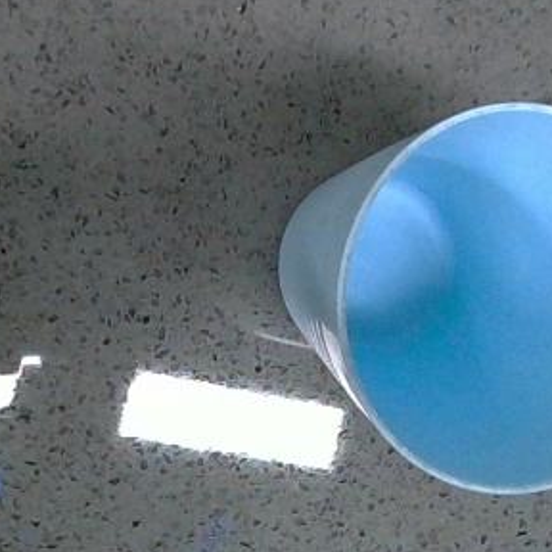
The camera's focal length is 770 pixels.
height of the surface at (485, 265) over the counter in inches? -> 0.8 in.
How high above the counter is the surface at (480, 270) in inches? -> 0.7 in.
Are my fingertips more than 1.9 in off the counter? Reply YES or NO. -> YES.
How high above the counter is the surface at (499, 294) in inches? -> 1.1 in.
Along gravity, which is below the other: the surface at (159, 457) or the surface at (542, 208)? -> The surface at (159, 457).
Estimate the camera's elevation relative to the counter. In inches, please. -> 8.5 in.
